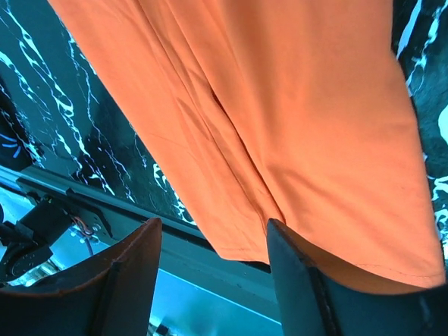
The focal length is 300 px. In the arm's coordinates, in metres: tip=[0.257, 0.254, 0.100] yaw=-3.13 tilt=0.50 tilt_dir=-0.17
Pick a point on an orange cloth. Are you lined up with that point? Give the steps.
Orange cloth: at (270, 108)
Spot straight below the gripper: (270, 138)
Error right in the picture ≈ -0.004 m
Error up in the picture ≈ 0.022 m
Picture right, in the arm's axes = (cos(yaw), sin(yaw)) = (cos(-3.13), sin(-3.13)) = (-1.000, -0.012)
Picture up, in the arm's axes = (-sin(yaw), cos(yaw)) = (0.012, -1.000)
Move = error right · picture right + error up · picture up = -0.004 · (-1.000, -0.012) + 0.022 · (0.012, -1.000) = (0.004, -0.022) m
New position = tip + move = (0.257, 0.254) + (0.004, -0.022) = (0.261, 0.232) m
Distance to move = √(0.004² + (-0.022)²) = 0.022 m
Lined up (within 0.02 m)? 0.022 ≥ 0.02, so no
